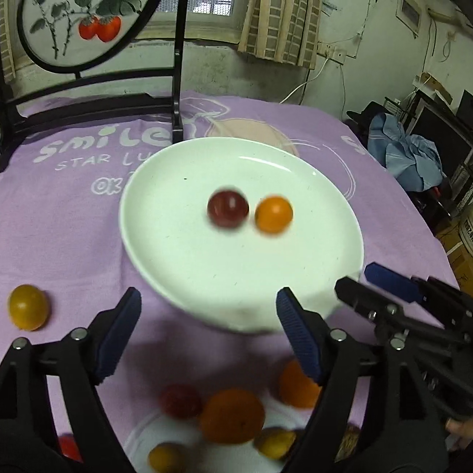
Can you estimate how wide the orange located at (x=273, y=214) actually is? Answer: About 3.9 centimetres
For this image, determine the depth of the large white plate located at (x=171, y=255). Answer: About 19.7 centimetres
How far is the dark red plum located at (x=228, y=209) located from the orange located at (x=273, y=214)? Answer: About 4.5 centimetres
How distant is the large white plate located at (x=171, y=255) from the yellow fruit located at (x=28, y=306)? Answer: About 13.6 centimetres
